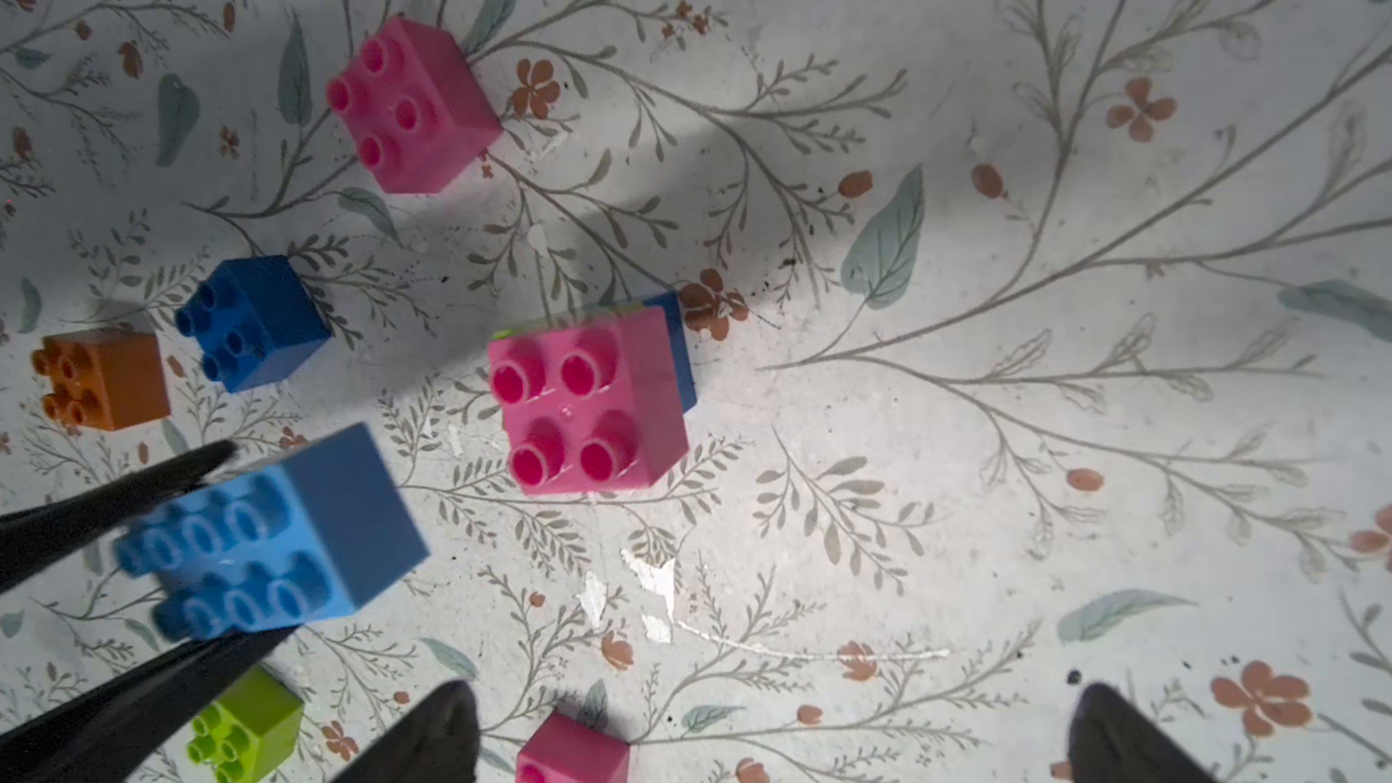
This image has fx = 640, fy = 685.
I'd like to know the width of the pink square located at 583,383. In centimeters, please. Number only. 3.6
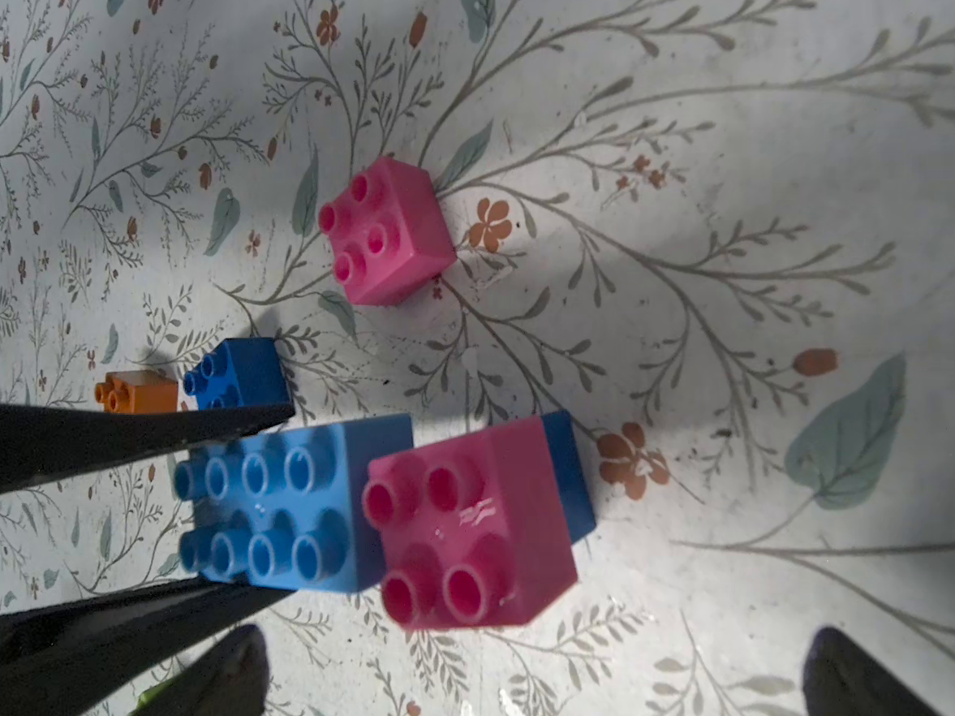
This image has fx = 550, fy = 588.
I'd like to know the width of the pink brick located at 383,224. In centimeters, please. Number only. 3.5
